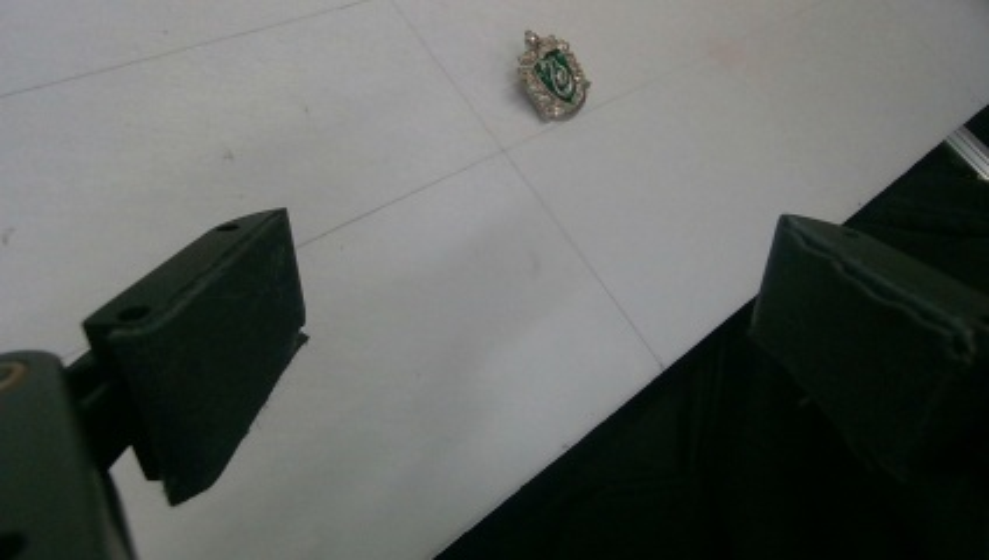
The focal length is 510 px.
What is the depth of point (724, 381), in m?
0.197
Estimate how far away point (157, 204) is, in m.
0.166
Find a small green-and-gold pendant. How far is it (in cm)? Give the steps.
Location: (553, 82)
Endpoints: (527, 31), (573, 115)
Size in pixels = √((573 - 527)² + (115 - 31)²) = 96 px
True size ≈ 4.1 cm
Depth = focal length · true size / size in pixels = 510 · 4.1 / 96 = 21.8 cm
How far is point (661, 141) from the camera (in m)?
0.236
